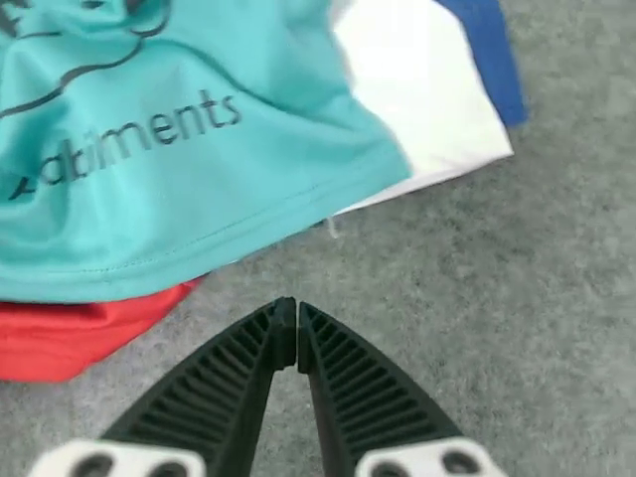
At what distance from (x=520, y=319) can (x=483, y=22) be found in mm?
165

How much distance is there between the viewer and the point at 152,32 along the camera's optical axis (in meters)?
0.200

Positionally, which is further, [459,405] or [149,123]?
[459,405]

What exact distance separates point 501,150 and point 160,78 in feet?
0.555

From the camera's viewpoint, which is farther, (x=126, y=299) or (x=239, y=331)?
(x=126, y=299)

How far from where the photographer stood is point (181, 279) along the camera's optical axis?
0.201 m

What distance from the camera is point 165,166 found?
19.3cm

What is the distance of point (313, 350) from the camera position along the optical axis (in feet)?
0.362

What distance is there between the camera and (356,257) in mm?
244

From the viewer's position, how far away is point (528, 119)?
24.8 centimetres

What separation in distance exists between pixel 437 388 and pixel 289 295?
3.69 inches

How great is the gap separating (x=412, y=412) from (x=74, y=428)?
0.224m

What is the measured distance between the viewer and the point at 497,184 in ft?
0.809

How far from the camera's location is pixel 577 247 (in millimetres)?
245

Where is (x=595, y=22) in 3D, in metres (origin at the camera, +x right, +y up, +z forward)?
(0.151, 0.122, 0.252)

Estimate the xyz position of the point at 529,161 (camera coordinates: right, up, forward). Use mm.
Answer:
(111, 43, 247)

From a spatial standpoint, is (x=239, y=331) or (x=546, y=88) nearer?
(x=239, y=331)

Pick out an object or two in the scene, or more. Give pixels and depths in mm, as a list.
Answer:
- teal shirt (180, 169): 196 mm
- white shirt (427, 99): 234 mm
